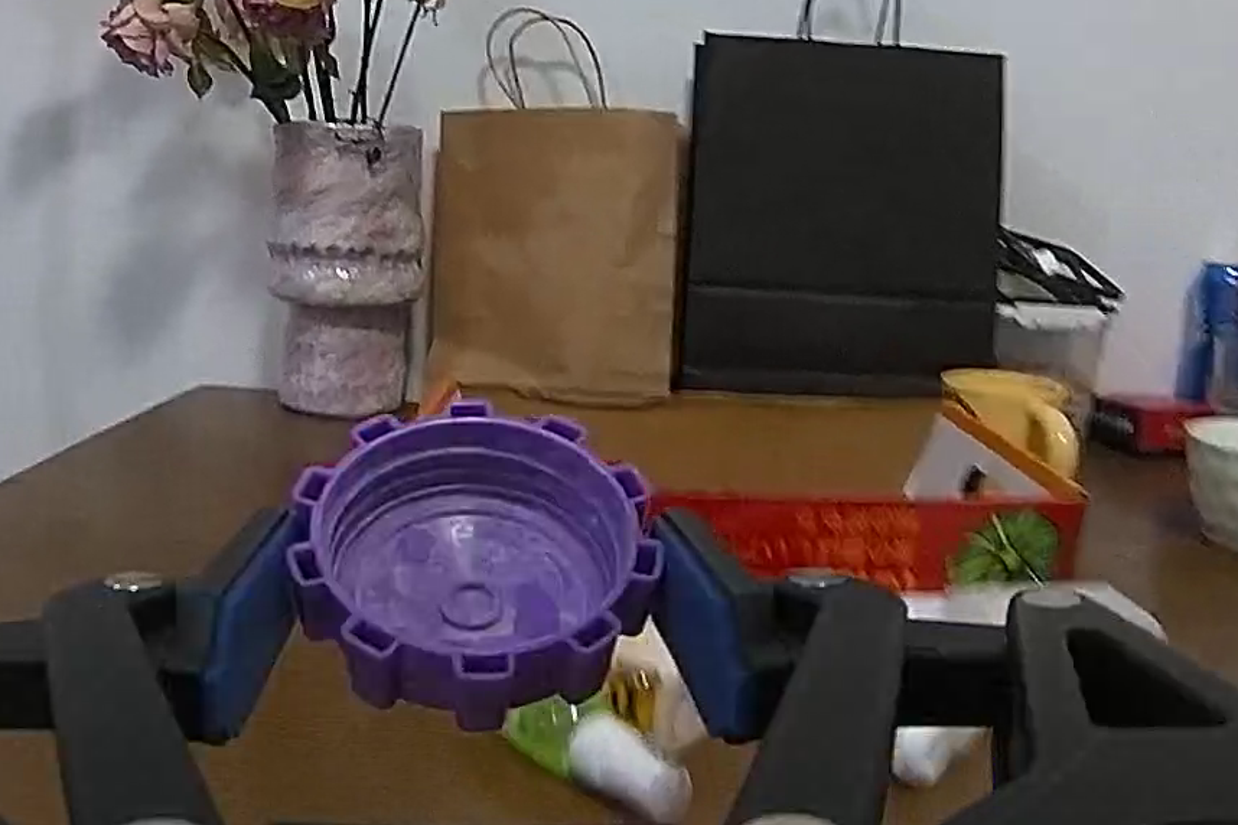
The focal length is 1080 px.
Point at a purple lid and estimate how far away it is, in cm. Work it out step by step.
Location: (472, 553)
Edges: (299, 604), (641, 526)
Size in the image = sqrt((641 - 299)^2 + (604 - 526)^2) = 351 px
Real size: about 4.7 cm
Distance from the camera = focal length * real size / size in the image = 1080 * 4.7 / 351 = 14.5 cm
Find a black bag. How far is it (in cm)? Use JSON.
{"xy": [849, 169], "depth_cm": 80.5}
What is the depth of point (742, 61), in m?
0.819
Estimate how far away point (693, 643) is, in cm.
12.2
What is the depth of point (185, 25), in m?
0.787
